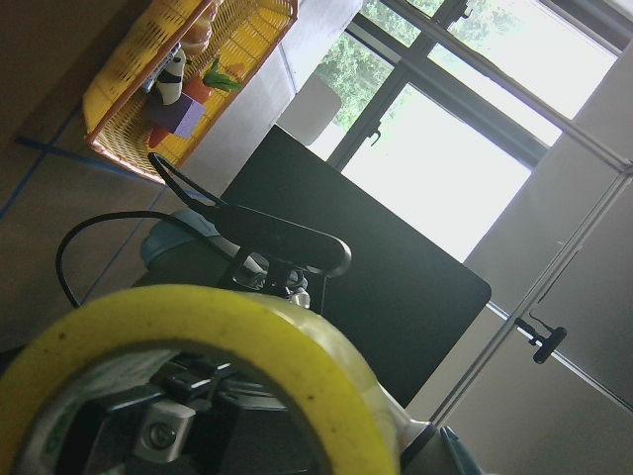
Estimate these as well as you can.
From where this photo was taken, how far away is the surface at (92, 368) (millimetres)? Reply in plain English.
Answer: About 120 mm from the camera.
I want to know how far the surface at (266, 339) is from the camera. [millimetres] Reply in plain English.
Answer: 117 mm, roughly.
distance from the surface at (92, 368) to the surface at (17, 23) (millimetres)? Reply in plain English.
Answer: They're about 462 mm apart.
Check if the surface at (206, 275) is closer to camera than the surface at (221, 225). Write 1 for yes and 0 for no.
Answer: 0
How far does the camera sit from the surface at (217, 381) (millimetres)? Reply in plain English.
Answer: Roughly 163 mm from the viewpoint.
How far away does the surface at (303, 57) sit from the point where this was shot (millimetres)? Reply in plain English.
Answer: Close to 1239 mm.
